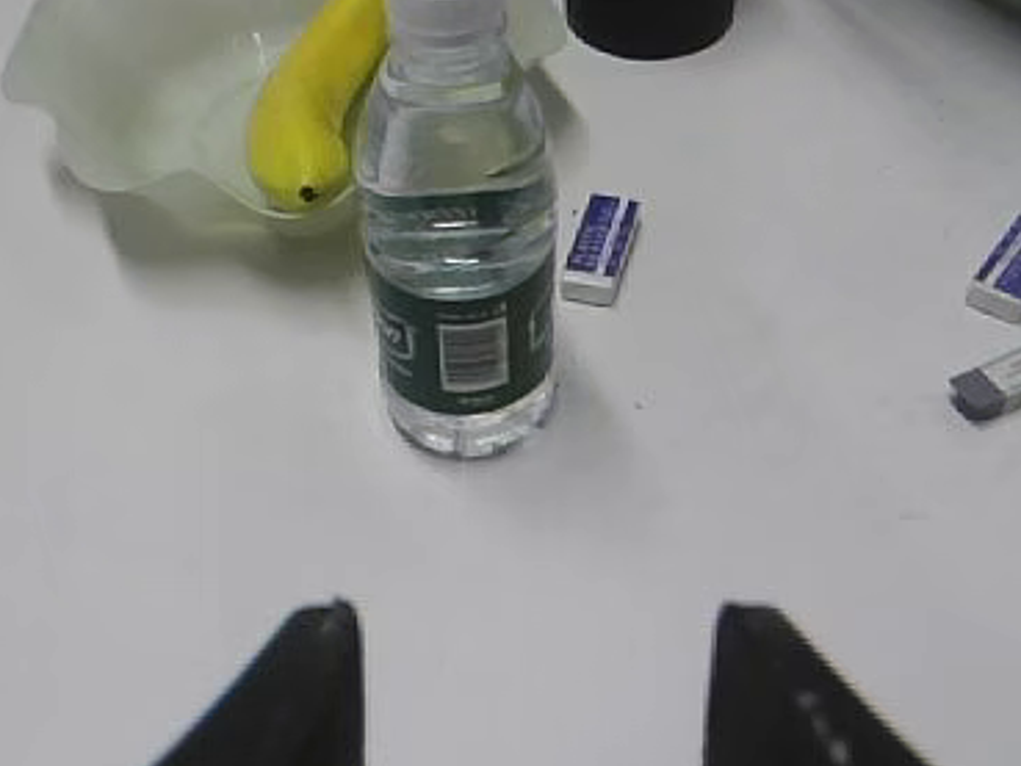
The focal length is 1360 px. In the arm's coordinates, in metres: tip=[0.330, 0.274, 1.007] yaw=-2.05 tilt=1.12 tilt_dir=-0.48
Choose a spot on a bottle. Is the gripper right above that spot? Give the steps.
Bottle: at (460, 222)
Spot straight below the gripper: below the picture
Offset right in the picture ≈ -0.016 m
Offset up in the picture ≈ 0.214 m
Picture right, in the arm's axes = (cos(yaw), sin(yaw)) = (cos(-2.05), sin(-2.05)) = (-0.461, -0.887)
Picture up, in the arm's axes = (-sin(yaw), cos(yaw)) = (0.887, -0.461)
Move = offset right × picture right + offset up × picture up = -0.016 × (-0.461, -0.887) + 0.214 × (0.887, -0.461) = (0.197, -0.084) m
Target = tip + move = (0.330, 0.274) + (0.197, -0.084) = (0.527, 0.190) m
Length of the move = √(0.197² + (-0.084)²) = 0.214 m
Lined up (within 0.02 m)? 0.214 ≥ 0.02, so no
